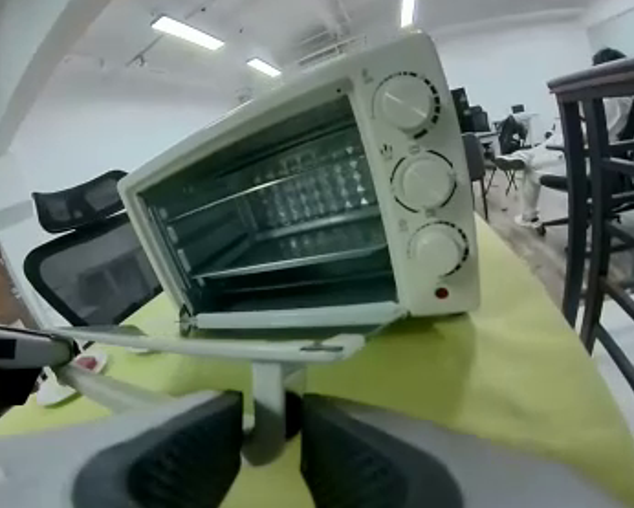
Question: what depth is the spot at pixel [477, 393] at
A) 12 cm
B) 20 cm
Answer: B

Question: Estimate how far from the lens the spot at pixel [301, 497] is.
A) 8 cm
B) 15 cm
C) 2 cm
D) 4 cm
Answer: B

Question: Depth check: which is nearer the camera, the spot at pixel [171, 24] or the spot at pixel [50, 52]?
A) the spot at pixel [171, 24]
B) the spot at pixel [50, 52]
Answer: B

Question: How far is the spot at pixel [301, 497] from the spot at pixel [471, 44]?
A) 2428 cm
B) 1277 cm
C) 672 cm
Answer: C

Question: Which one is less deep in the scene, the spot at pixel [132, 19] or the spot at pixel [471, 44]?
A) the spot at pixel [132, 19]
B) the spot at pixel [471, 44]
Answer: A

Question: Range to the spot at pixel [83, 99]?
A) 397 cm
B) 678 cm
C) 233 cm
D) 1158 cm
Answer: C

